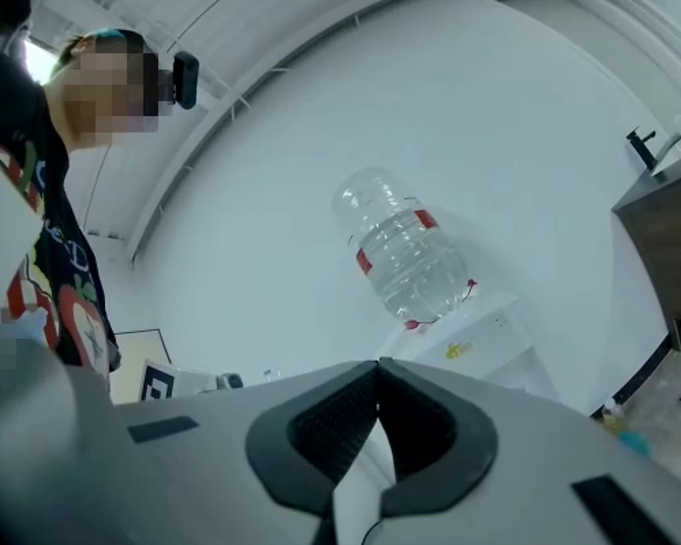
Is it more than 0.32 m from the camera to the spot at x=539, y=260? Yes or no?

Yes

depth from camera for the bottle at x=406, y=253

0.457 m

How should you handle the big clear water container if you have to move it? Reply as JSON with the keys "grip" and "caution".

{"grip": "hold it firmly and evenly around its body or neck", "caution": "avoid squeezing the thin plastic hard and keep it steady so that it does not tip or spill"}

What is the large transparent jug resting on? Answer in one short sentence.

It is resting on top of a white water dispenser.

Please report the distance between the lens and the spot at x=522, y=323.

0.289 m

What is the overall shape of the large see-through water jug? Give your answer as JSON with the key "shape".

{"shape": "cylindrical"}

